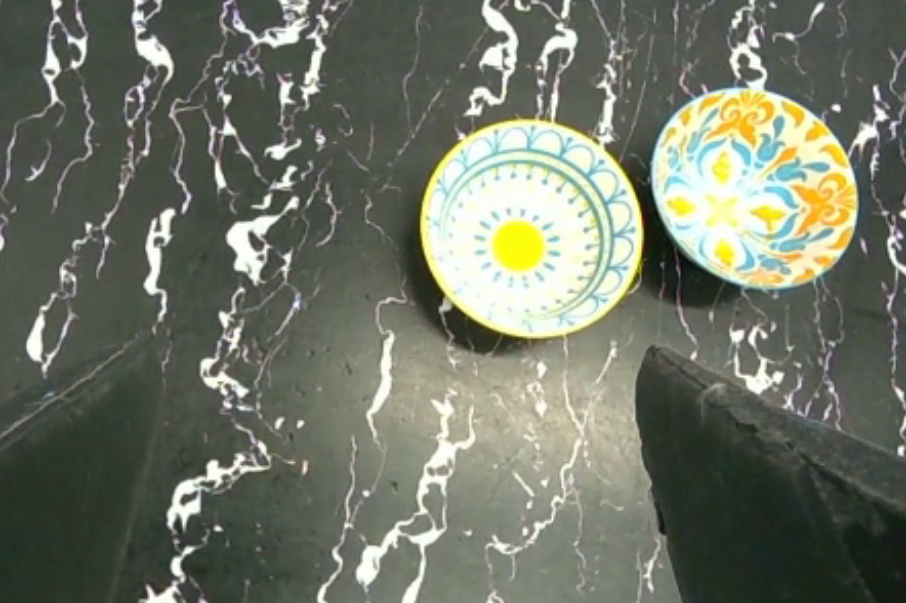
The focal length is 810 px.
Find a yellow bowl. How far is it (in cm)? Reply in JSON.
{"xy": [531, 226], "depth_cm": 48.2}
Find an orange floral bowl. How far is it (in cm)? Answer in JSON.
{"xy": [753, 189], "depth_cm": 50.0}
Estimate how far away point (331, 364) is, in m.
0.46
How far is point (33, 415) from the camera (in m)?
0.10
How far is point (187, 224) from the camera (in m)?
0.48
